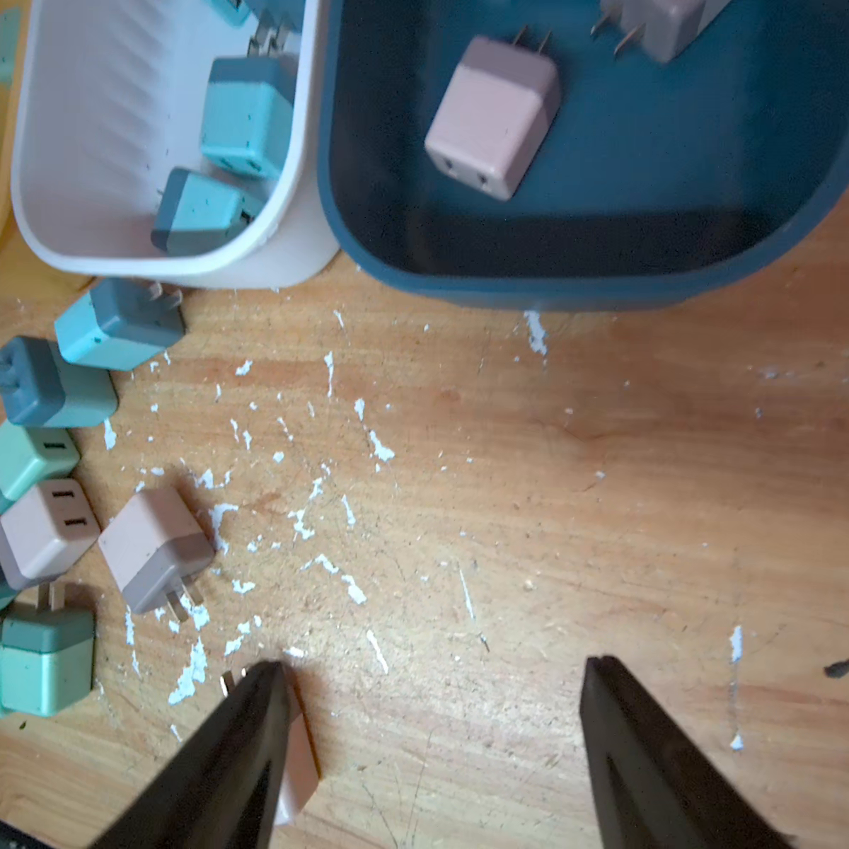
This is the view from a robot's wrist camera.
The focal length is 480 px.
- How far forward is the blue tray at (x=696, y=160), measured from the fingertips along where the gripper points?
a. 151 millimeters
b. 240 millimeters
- a
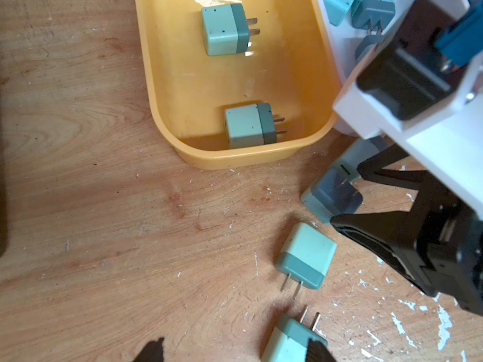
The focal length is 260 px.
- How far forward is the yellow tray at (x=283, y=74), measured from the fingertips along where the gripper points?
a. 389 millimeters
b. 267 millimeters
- b
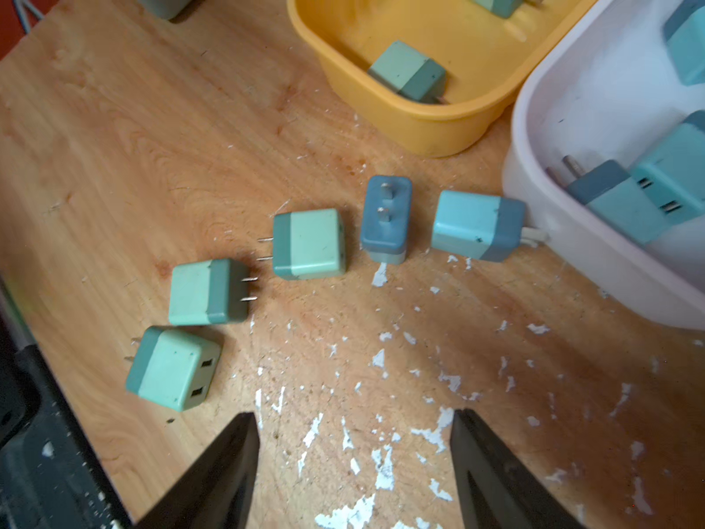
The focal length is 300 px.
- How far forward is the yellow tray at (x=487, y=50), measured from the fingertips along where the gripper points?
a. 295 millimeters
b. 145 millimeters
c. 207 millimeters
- c
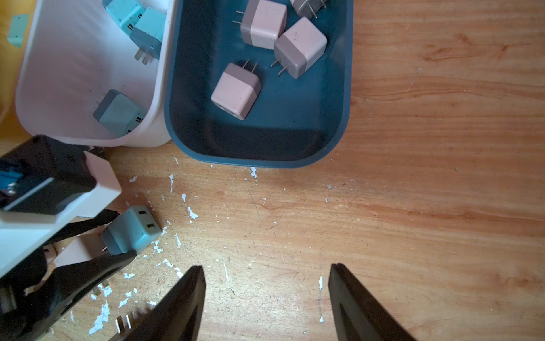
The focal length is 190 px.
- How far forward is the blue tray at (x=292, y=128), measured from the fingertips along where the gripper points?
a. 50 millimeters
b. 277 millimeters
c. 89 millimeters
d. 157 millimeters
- d
